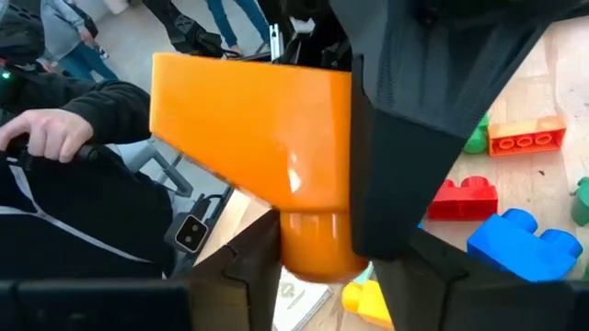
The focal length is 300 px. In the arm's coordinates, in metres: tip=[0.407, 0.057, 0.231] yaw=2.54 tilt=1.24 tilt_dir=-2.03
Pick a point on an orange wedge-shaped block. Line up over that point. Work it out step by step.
Orange wedge-shaped block: pixel (252, 116)
Going straight down, the gripper lands at: (324, 217)
Gap right in the picture ≈ -0.005 m
Gap up in the picture ≈ 0.002 m
Picture right, in the arm's axes = (cos(yaw), sin(yaw)) = (cos(2.54), sin(2.54)) = (-0.824, 0.566)
Picture up, in the arm's axes = (-sin(yaw), cos(yaw)) = (-0.566, -0.824)
Move = gap right * picture right + gap up * picture up = -0.005 * (-0.824, 0.566) + 0.002 * (-0.566, -0.824) = (0.003, -0.004) m
Goal = tip + move = (0.407, 0.057) + (0.003, -0.004) = (0.410, 0.053) m
Distance to move = sqrt(0.003^2 + (-0.004)^2) = 0.005 m
Already lined up (within 0.02 m)? 0.005 < 0.02, so yes
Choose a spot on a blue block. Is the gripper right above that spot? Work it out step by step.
Blue block: pixel (538, 257)
Going straight down, the gripper lands at: (324, 217)
Gap right in the picture ≈ 0.120 m
Gap up in the picture ≈ 0.058 m, ignoring height (the point only appears below the landing spot because of the viewpoint)
Picture right, in the arm's axes = (cos(yaw), sin(yaw)) = (cos(2.54), sin(2.54)) = (-0.824, 0.566)
Picture up, in the arm's axes = (-sin(yaw), cos(yaw)) = (-0.566, -0.824)
Move = gap right * picture right + gap up * picture up = 0.120 * (-0.824, 0.566) + 0.058 * (-0.566, -0.824) = (-0.132, 0.020) m
Goal = tip + move = (0.407, 0.057) + (-0.132, 0.020) = (0.275, 0.077) m
Distance to move = sqrt((-0.132)^2 + 0.020^2) = 0.134 m
Lined up (within 0.02 m)? 0.134 >= 0.02, so no
